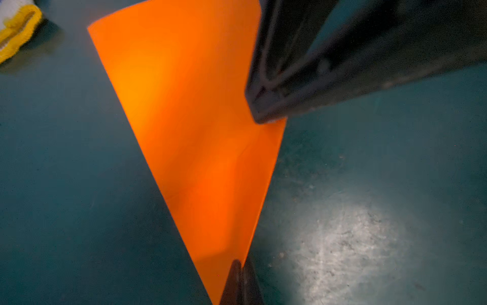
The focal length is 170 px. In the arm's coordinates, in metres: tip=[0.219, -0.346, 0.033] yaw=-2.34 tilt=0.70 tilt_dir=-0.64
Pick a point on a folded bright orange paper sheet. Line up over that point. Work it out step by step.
Folded bright orange paper sheet: pixel (184, 106)
Spot straight below the gripper: (242, 251)
Offset right in the image ≈ -0.044 m
Offset up in the image ≈ 0.099 m
Image right, in the arm's axes = (cos(yaw), sin(yaw)) = (cos(-2.34), sin(-2.34)) = (-0.696, -0.718)
Image up, in the arm's axes = (-sin(yaw), cos(yaw)) = (0.718, -0.696)
Move = offset right · image right + offset up · image up = -0.044 · (-0.696, -0.718) + 0.099 · (0.718, -0.696) = (0.102, -0.037) m
New position = tip + move = (0.219, -0.346) + (0.102, -0.037) = (0.321, -0.383) m
Length of the move = √(0.102² + (-0.037)²) = 0.109 m
Lined up before moving (within 0.02 m)? 0.109 ≥ 0.02, so no
